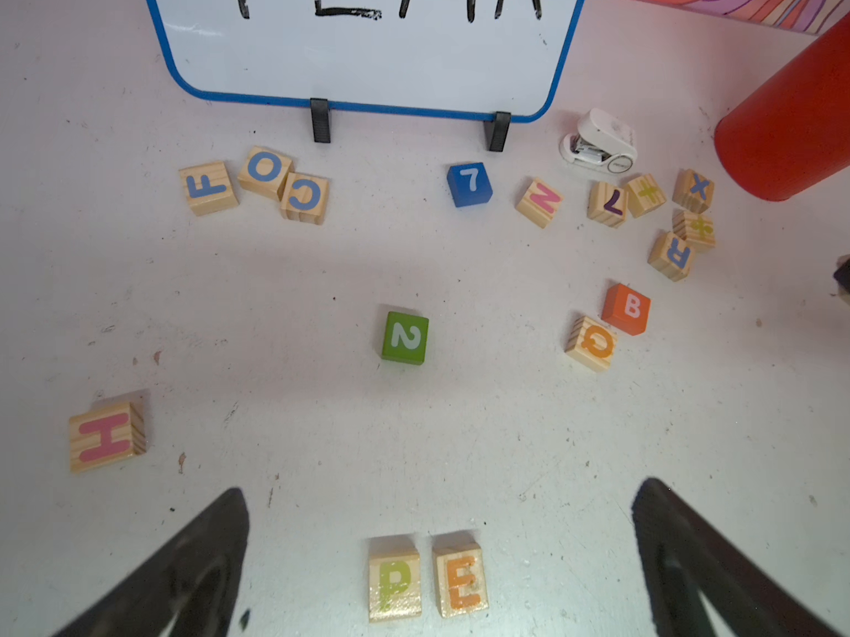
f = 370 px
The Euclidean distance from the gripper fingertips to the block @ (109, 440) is 21.0cm.
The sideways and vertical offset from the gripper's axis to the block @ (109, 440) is 17.6cm left and 7.1cm down.
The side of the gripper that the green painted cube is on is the left.
